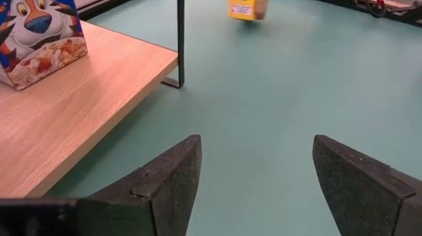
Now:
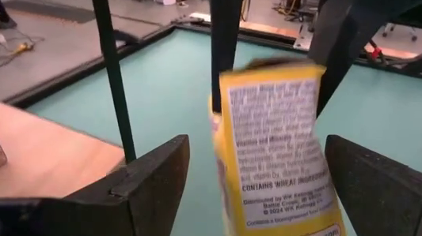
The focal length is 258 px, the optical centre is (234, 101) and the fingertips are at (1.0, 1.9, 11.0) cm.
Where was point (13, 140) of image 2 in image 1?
[89, 37]
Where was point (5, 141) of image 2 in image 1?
[86, 37]
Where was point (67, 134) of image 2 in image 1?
[127, 39]
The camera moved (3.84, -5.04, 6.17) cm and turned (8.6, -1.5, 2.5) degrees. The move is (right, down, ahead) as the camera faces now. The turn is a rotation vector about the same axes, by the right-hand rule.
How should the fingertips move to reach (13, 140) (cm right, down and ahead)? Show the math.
Same point in image 1: (89, 37)
Lens distortion: small
Corrected for the turn = (89, 37) rotated by (-8.6, 1.5, -2.5) degrees = (99, 83)
Parallax in x = 99 − 13 = 86 px
Pixels from centre = 99 − 234 = -135 px
Depth = (focal length × move right − pixels from centre × move ahead) / parallax = (258 × 3.84 − (-135) × 6.17) / 86 = (990.72 − (-832.95)) / 86 = 1823.67 / 86 = 21.2 cm
Right of the camera ≈ -18.5 cm
Down from the camera ≈ 3.3 cm
Offset = (right, down, depth) − fingertips = (-18.5, 3.3, 21.2) − (1.0, 1.9, 11.0) = (-19.5, 1.4, 10.2) cm
Would closing now pinch that exact spot? no
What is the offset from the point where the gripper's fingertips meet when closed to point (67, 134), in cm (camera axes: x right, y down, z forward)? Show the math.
Same point in image 1: (127, 39)
Lens distortion: small
Corrected for the turn = (127, 39) rotated by (-8.6, 1.5, -2.5) degrees = (135, 84)
Parallax in x = 135 − 67 = 68 px
Pixels from centre = 135 − 234 = -99 px
Depth = (focal length × move right − pixels from centre × move ahead) / parallax = (258 × 3.84 − (-99) × 6.17) / 68 = (990.72 − (-610.83)) / 68 = 1601.55 / 68 = 23.6 cm
Right of the camera ≈ -15.6 cm
Down from the camera ≈ 3.1 cm
Offset = (right, down, depth) − fingertips = (-15.6, 3.1, 23.6) − (1.0, 1.9, 11.0) = (-16.6, 1.2, 12.6) cm
Would closing now pinch that exact spot? no
